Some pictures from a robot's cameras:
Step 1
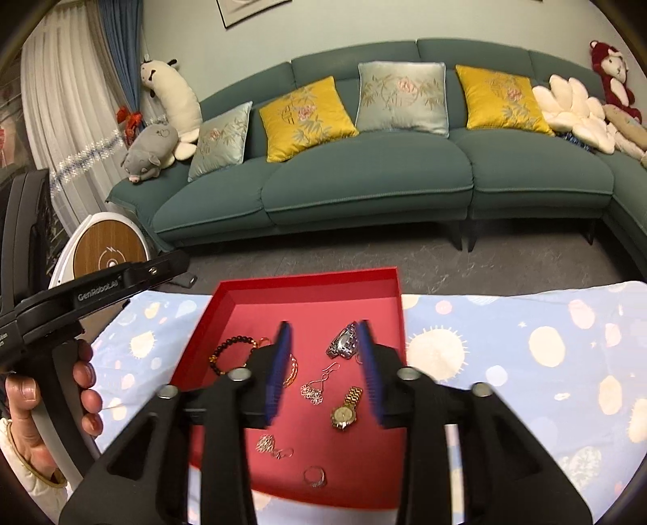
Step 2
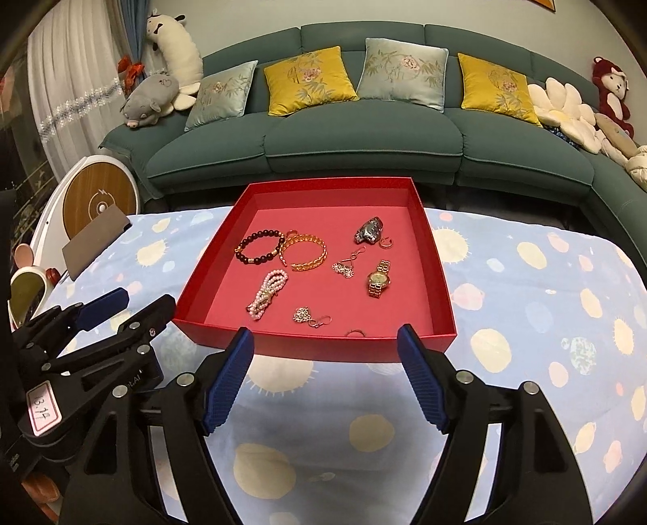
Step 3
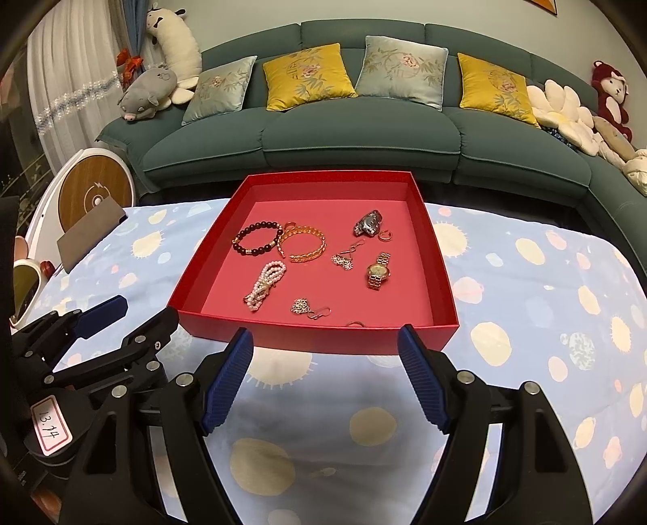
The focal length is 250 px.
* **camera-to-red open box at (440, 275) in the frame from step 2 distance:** 20 centimetres
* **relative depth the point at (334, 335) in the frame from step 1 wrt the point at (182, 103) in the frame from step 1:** -100 centimetres
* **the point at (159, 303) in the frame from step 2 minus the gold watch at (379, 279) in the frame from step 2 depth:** -11 centimetres
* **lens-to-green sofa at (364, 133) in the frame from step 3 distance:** 73 centimetres
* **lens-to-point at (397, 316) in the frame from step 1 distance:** 27 centimetres
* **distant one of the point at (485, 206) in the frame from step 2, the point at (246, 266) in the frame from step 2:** The point at (485, 206) in the frame from step 2
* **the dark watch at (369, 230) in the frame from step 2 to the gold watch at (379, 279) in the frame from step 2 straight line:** 8 centimetres
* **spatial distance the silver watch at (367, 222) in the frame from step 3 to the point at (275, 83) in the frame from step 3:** 110 centimetres
